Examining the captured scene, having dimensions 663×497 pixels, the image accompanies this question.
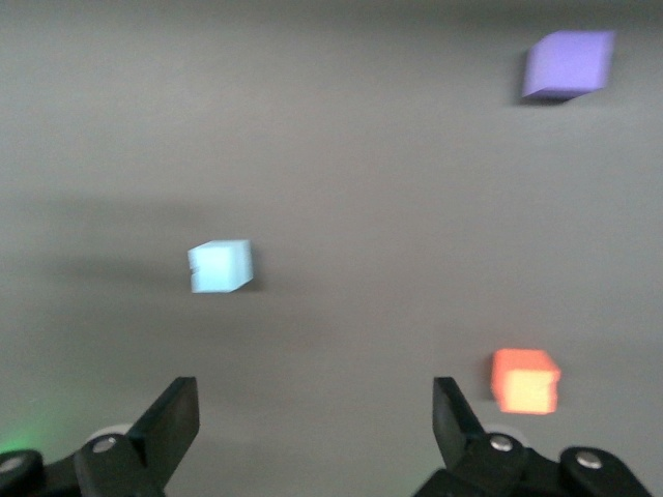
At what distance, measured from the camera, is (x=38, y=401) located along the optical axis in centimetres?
71.5

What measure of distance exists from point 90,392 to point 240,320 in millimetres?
320

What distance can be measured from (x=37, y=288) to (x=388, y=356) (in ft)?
1.937

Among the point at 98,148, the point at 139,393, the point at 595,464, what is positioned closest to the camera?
the point at 595,464

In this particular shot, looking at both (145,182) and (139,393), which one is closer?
(145,182)

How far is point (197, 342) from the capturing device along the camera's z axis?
649mm

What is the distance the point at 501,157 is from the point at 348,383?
402 mm

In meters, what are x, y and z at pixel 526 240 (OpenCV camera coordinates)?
(0.266, -0.013, 0.552)

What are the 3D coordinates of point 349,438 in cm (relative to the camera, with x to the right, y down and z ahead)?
(2.5, 30.8, 65.1)

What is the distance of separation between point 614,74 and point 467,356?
0.421m

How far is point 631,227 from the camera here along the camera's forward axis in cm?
53.1

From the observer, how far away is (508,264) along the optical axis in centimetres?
56.2

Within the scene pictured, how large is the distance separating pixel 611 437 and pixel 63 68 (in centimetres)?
97.9

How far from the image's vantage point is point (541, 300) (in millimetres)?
567

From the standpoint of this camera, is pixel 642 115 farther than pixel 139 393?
No

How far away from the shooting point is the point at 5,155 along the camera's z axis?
24.42 inches

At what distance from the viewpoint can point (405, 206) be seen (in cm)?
56.2

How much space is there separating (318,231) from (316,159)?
10.2cm

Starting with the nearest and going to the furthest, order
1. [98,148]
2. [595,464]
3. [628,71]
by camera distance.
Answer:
[595,464]
[628,71]
[98,148]

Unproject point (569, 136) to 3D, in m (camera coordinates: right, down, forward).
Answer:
(0.306, -0.149, 0.518)

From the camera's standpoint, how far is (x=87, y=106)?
0.588 meters

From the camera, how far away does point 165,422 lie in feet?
0.409
